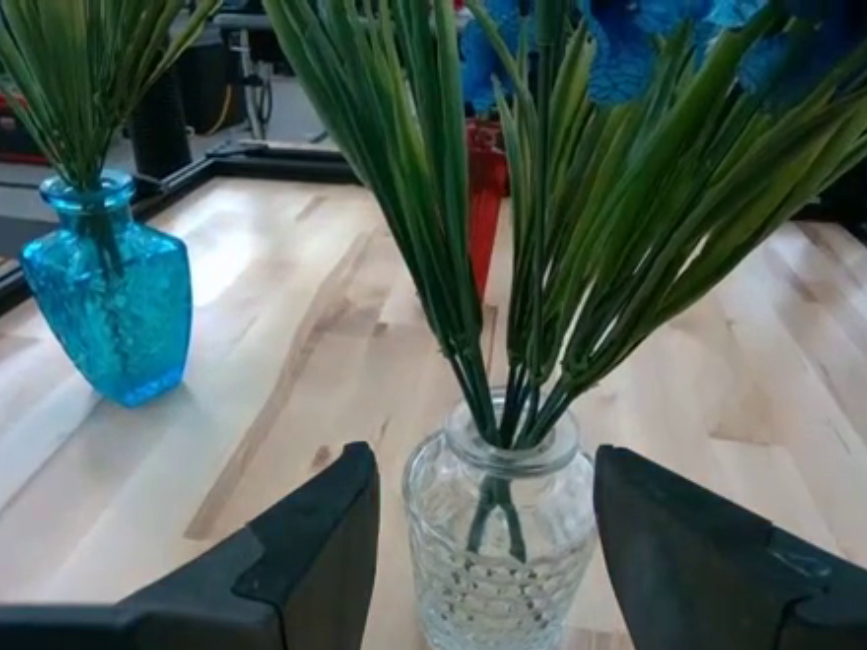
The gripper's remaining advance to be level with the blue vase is 23.3 centimetres.
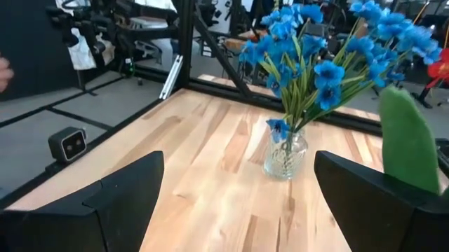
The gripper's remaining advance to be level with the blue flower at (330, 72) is 18.2 centimetres.
